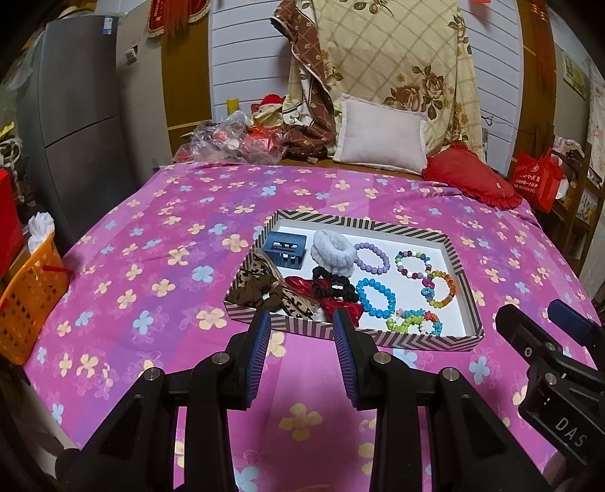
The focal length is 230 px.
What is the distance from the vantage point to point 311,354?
0.820 feet

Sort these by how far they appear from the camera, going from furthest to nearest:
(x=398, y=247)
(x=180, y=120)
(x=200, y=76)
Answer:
1. (x=180, y=120)
2. (x=200, y=76)
3. (x=398, y=247)

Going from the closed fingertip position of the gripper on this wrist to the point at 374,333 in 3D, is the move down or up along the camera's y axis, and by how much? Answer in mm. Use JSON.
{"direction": "down", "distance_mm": 51}

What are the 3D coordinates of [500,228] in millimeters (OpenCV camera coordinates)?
(563, -75, 481)

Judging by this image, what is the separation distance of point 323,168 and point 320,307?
0.562 m

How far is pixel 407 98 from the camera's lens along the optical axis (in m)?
0.831

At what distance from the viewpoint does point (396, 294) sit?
317 mm

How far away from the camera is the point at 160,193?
58.0cm

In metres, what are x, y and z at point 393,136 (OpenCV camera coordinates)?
(0.387, -0.502, 0.846)

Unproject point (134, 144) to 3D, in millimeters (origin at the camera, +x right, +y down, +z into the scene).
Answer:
(-1216, -794, 1207)

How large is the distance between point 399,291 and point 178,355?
316 mm

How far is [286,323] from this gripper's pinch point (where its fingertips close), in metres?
0.133

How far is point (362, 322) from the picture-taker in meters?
0.282

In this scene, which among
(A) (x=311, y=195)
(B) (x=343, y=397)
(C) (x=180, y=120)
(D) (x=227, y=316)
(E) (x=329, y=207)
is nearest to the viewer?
(B) (x=343, y=397)

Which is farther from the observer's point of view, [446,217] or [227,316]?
[446,217]

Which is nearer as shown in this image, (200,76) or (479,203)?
(479,203)

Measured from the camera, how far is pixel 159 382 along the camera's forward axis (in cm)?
6.0

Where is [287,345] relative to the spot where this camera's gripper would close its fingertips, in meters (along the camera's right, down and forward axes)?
(-0.018, 0.073, 0.129)

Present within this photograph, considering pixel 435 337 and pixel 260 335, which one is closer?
pixel 260 335

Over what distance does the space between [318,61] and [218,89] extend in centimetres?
60.0

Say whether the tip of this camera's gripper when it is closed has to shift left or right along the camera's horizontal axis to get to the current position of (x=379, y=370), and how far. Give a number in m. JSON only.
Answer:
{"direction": "right", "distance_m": 0.027}

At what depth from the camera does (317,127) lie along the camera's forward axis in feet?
2.869

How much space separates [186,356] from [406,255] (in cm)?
37.3

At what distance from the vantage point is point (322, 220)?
16.64 inches

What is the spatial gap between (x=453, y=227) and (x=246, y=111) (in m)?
1.119

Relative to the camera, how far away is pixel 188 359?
235 mm

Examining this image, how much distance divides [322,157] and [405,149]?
1.177 feet
